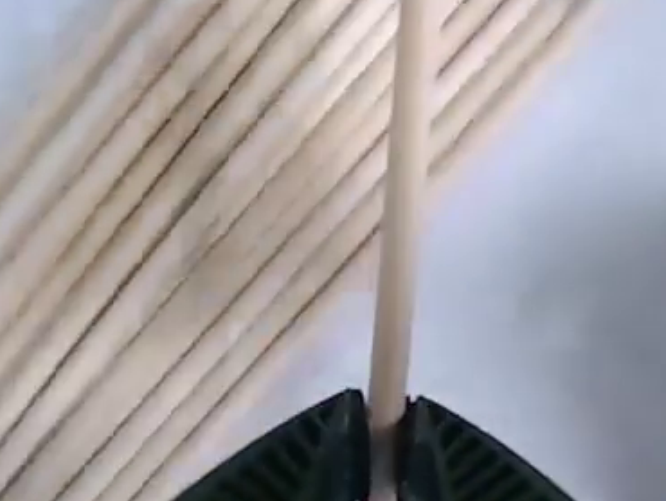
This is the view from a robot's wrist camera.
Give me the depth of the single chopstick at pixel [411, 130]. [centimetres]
12.5 cm.
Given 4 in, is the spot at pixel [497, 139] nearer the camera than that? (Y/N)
N.
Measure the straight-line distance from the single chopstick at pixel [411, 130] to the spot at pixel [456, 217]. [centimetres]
6.1 cm.
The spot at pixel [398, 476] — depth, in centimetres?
13.3 cm.
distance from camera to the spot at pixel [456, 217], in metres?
0.183 m.
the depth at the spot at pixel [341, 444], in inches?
4.7 in.
